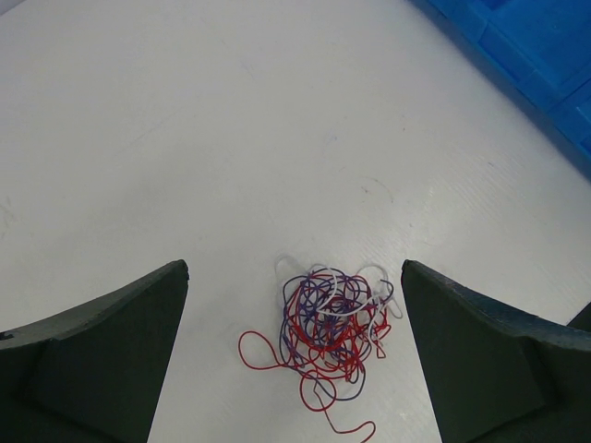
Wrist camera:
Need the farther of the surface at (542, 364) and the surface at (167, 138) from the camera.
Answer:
Probably the surface at (167, 138).
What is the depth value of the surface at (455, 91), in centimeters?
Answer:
Around 41.5 cm.
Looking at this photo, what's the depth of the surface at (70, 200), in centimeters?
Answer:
The depth is 39.6 cm.
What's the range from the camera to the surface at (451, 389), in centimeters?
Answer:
It's roughly 10.4 cm from the lens.
